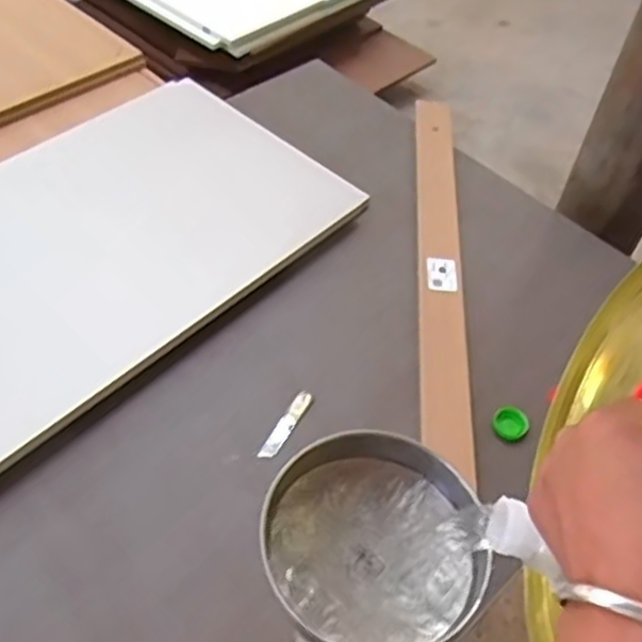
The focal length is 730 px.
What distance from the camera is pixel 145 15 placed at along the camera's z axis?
6.764ft

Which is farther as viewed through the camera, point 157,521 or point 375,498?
point 157,521

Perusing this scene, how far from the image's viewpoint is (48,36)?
1667 millimetres

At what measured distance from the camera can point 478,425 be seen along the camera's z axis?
0.873m

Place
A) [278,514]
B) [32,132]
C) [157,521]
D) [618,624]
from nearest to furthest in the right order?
[618,624]
[278,514]
[157,521]
[32,132]

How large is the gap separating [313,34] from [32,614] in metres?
1.779

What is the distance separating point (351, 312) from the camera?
0.977m

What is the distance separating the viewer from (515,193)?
3.687 ft

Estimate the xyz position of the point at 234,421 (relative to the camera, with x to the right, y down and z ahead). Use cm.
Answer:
(-10.0, 11.7, 85.1)

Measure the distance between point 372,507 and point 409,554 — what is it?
0.043m

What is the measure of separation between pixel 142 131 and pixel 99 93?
0.598m

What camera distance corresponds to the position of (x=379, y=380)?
2.980ft

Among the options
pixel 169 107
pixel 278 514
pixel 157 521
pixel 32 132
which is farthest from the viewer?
pixel 32 132

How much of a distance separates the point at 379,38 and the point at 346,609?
2085mm

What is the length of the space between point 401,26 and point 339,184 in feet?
5.282

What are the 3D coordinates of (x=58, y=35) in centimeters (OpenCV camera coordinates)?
(-60.2, -65.3, 166.7)

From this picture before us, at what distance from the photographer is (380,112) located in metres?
1.206

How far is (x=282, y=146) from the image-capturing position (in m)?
1.154

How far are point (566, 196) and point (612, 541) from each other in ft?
3.380

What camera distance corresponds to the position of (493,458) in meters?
0.845

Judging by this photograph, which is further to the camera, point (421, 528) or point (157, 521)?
point (157, 521)

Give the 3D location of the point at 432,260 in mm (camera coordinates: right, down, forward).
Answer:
(155, -84, 1014)

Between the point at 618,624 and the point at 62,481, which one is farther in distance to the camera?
the point at 62,481
